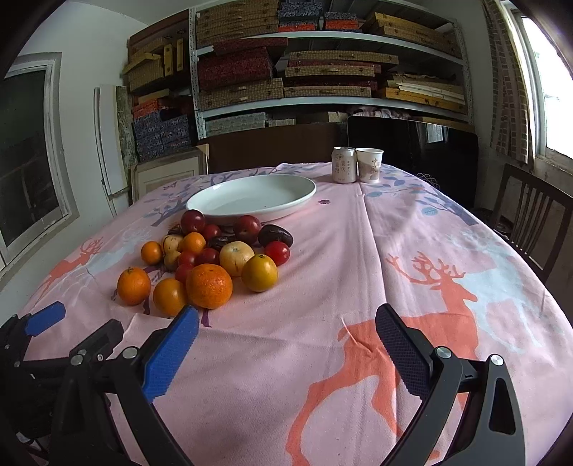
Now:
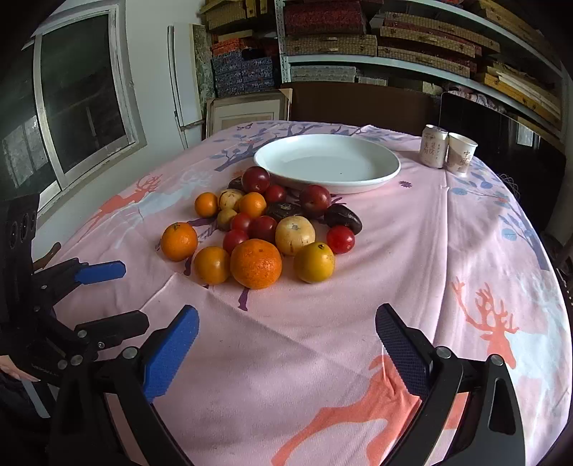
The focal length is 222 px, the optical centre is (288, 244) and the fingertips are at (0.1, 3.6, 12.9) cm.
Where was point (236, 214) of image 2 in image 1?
[180, 253]
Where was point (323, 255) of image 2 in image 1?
[266, 262]
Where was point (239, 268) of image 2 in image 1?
[196, 288]
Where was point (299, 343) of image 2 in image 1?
[267, 337]
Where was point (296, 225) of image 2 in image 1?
[236, 248]
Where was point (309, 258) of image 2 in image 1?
[254, 267]
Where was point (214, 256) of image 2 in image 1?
[171, 286]
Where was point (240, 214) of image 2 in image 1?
[184, 252]
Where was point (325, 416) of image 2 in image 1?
[317, 391]
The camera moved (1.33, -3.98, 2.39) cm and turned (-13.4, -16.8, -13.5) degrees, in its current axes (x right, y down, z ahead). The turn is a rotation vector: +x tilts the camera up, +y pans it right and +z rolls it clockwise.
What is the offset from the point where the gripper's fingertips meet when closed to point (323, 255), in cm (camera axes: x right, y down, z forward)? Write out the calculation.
Match in image 1: (266, 262)
Lens distortion: small
Without the rotation = (266, 262) rotated by (13.4, 16.8, 13.5) degrees = (334, 212)
Shift in y = 212 - 255 = -43 px
Pixels from centre = 212 - 244 = -32 px
Depth = (focal length * move down - pixels from centre * move ahead) / shift = (222 * (-3.98) - (-32) * 2.39) / (-43) = (-883.56 - (-76.48)) / (-43) = -807.08 / (-43) = 18.8 cm
Right of the camera = (x - centre x) * depth / focal length = (323 - 288) * 18.8 / 222 = 3.0 cm
Down from the camera = (y - centre y) * depth / focal length = (255 - 244) * 18.8 / 222 = 0.9 cm
Offset = (right, down, depth) - fingertips = (3.0, 0.9, 18.8) - (0.1, 3.6, 12.9) = (2.9, -2.7, 5.9) cm
Between the fingers? no
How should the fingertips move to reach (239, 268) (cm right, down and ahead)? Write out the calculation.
Match in image 1: (196, 288)
Lens distortion: small
Without the rotation = (196, 288) rotated by (13.4, 16.8, 13.5) degrees = (265, 221)
Shift in y = 221 - 268 = -47 px
Pixels from centre = 221 - 244 = -23 px
Depth = (focal length * move down - pixels from centre * move ahead) / shift = (222 * (-3.98) - (-23) * 2.39) / (-47) = (-883.56 - (-54.97)) / (-47) = -828.59 / (-47) = 17.6 cm
Right of the camera = (x - centre x) * depth / focal length = (239 - 288) * 17.6 / 222 = -3.9 cm
Down from the camera = (y - centre y) * depth / focal length = (268 - 244) * 17.6 / 222 = 1.9 cm
Offset = (right, down, depth) - fingertips = (-3.9, 1.9, 17.6) - (0.1, 3.6, 12.9) = (-4.0, -1.7, 4.7) cm
Between the fingers? no
